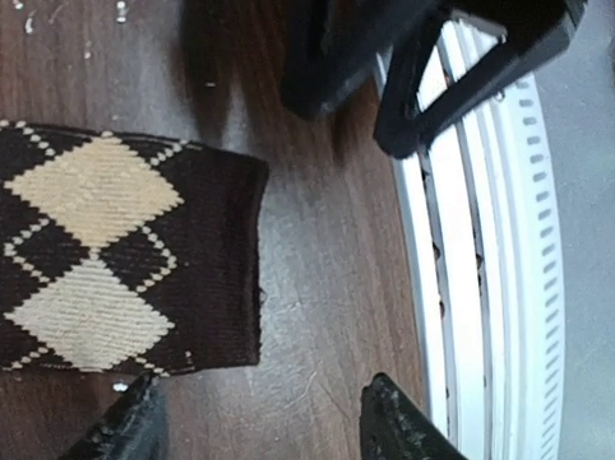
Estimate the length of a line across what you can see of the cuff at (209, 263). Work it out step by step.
Physical size ≈ 7.5 cm
Opposite edges: (201, 369), (218, 151)
Size in pixels = √((218 - 201)² + (369 - 151)²) = 219 px
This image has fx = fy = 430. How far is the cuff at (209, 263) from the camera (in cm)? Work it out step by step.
Depth = focal length × physical size / size in pixels = 430 × 7.5 / 219 = 14.7 cm
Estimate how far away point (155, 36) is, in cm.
14.2
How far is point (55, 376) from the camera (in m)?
0.117
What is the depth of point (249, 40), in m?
0.156
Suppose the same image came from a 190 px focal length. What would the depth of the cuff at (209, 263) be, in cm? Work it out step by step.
Depth = focal length × physical size / size in pixels = 190 × 7.5 / 219 = 6.5 cm
